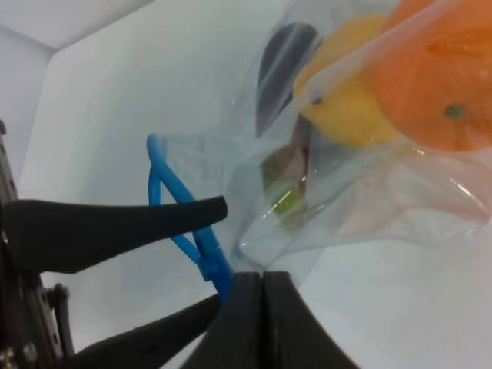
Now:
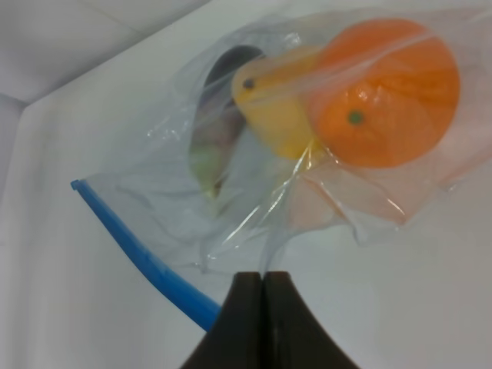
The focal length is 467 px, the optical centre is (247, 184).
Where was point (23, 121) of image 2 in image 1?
[51, 68]
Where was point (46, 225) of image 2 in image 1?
[73, 178]
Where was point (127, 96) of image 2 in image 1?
[166, 45]
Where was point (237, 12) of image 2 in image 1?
out of view
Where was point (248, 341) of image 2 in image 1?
on the gripper
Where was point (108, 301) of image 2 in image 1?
[138, 260]
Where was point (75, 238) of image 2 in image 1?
[105, 193]
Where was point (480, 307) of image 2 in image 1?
out of view
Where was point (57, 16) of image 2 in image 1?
out of view
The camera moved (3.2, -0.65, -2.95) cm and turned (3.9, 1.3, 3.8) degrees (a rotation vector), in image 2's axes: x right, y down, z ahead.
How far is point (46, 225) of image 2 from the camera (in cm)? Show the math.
Same point in image 1: (73, 178)
Lens distortion: small
Without the rotation = (73, 178) rotated by (-3.9, -1.3, -3.8) degrees = (61, 222)
Disparity in x = 61 − 46 = 15 px
Pixels from centre = 61 − 247 = -186 px
Depth = (focal length × move right − pixels from centre × move ahead) / disparity = (467 × 3.2 − (-186) × (-2.95)) / 15 = (1494.4 − 548.7) / 15 = 945.7 / 15 = 63.0 cm
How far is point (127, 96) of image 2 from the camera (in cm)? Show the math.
Same point in image 1: (166, 45)
Lens distortion: small
Without the rotation = (166, 45) rotated by (-3.9, -1.3, -3.8) degrees = (149, 84)
Disparity in x = 149 − 127 = 22 px
Pixels from centre = 149 − 247 = -98 px
Depth = (focal length × move right − pixels from centre × move ahead) / disparity = (467 × 3.2 − (-98) × (-2.95)) / 22 = (1494.4 − 289.1) / 22 = 1205.3 / 22 = 54.8 cm
